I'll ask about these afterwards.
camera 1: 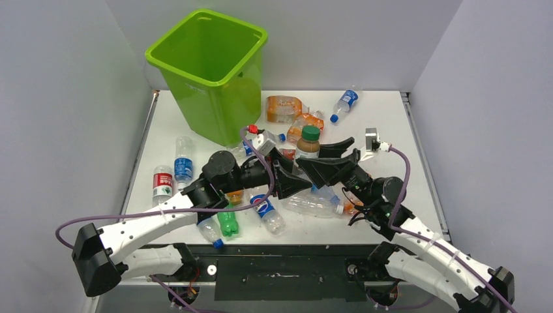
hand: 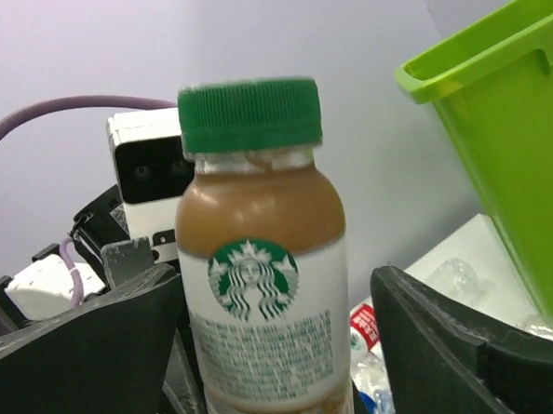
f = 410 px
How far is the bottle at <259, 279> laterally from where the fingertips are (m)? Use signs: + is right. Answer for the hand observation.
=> -0.003
